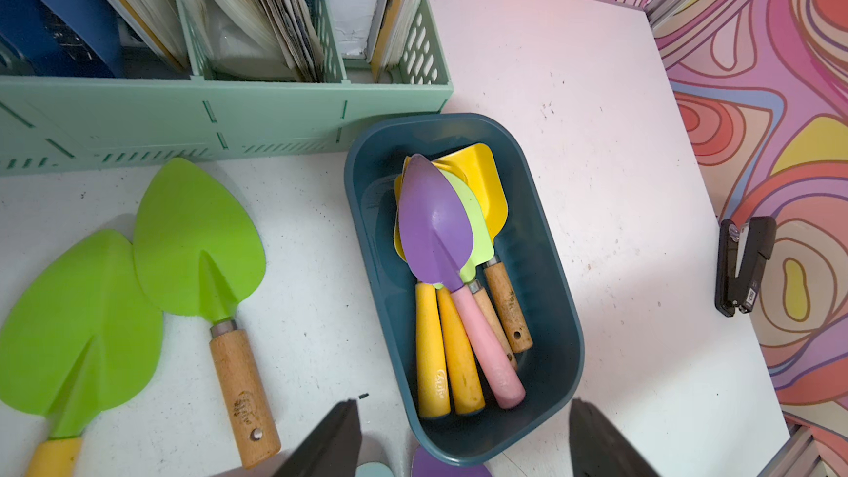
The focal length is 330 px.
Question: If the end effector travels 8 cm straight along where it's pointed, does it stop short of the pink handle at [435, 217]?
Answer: yes

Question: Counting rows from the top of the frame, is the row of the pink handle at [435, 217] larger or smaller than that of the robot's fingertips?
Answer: smaller

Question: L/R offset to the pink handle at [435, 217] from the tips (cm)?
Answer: left: 2.1 cm

